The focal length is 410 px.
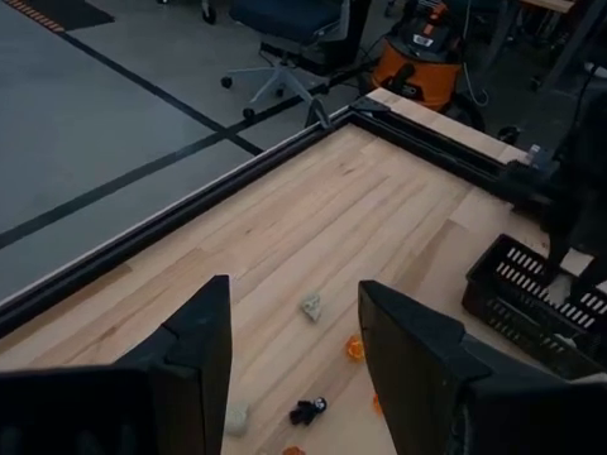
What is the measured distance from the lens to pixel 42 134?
78.15 inches

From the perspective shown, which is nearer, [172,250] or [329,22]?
[172,250]

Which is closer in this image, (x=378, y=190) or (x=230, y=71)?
(x=378, y=190)

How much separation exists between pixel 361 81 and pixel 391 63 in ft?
1.573

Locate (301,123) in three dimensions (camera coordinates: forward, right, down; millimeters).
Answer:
(2479, -15, -628)

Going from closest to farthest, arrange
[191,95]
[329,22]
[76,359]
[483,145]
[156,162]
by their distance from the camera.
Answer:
[76,359] < [483,145] < [156,162] < [329,22] < [191,95]

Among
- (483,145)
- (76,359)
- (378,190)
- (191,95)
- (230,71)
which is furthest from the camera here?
(230,71)

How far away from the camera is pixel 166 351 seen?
61 millimetres

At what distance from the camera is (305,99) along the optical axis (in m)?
2.558

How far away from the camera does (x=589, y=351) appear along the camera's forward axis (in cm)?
46.4

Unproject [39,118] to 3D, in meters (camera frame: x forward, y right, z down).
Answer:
(2.078, -1.396, -0.580)

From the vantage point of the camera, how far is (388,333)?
0.272 feet

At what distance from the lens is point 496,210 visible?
66.0cm

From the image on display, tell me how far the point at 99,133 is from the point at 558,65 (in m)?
2.768

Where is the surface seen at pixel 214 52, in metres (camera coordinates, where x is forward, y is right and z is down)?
(3.047, -0.673, -1.317)

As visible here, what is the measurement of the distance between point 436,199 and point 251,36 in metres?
3.215

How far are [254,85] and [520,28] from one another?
248.4cm

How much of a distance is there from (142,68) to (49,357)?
107.33 inches

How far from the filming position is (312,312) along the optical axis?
0.455 m

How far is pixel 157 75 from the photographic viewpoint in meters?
2.636

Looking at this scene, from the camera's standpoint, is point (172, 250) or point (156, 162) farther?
point (156, 162)

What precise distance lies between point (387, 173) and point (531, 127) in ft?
8.536

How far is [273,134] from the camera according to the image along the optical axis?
2336 millimetres
